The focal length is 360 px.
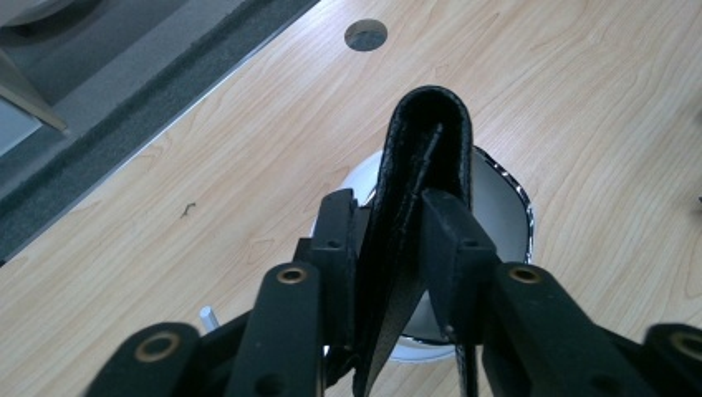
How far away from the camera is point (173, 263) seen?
0.33m

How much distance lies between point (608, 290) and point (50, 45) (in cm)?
188.0

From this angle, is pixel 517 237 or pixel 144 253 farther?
pixel 144 253

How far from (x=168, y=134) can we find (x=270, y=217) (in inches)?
6.35

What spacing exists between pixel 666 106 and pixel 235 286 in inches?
16.79

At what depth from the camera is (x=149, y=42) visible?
1.32 meters

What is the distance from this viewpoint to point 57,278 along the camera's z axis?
0.34m

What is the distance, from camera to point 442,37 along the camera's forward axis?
39.4 cm

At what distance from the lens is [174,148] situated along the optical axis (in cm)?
38.4

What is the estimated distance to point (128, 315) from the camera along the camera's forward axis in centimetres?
32.0

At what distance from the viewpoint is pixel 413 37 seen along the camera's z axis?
0.40 m

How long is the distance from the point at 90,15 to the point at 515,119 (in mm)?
1740

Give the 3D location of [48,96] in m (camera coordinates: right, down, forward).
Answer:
(-1.087, -0.367, 1.280)

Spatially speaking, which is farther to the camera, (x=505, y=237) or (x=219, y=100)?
(x=219, y=100)

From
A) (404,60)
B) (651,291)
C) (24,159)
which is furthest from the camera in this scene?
(24,159)

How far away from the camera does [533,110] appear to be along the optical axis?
13.62 inches

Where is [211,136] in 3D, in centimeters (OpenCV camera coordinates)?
(-15.0, -6.7, 38.3)

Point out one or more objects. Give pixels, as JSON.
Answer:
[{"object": "black wallet", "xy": [418, 166]}]
